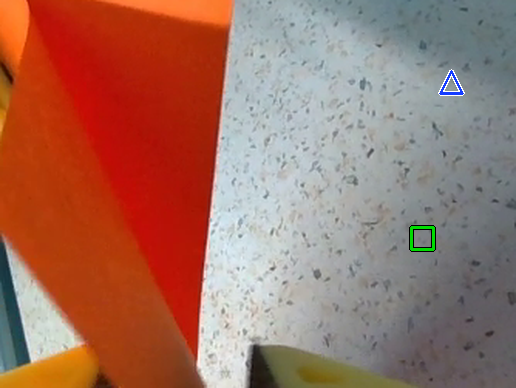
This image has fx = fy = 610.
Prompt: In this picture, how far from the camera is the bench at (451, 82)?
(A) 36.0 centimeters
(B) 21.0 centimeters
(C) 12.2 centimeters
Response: B

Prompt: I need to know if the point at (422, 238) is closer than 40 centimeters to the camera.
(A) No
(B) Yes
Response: B

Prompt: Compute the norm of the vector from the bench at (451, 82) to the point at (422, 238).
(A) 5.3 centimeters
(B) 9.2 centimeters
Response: A

